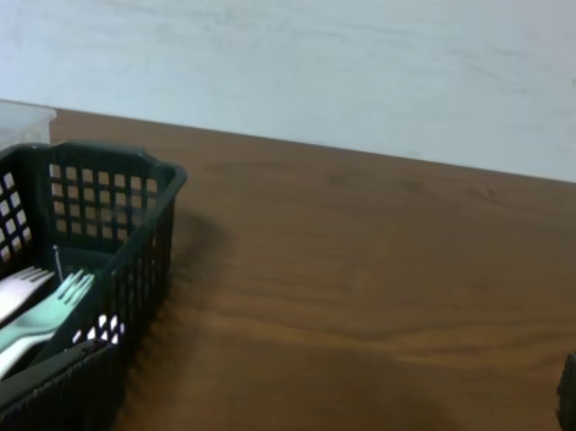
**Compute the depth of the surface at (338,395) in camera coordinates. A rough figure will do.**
About 29 cm.

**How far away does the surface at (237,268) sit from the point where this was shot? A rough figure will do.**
I'd say 39 cm.

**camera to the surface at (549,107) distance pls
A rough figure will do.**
I'd estimate 55 cm.

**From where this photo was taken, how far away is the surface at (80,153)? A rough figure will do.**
Approximately 35 cm.

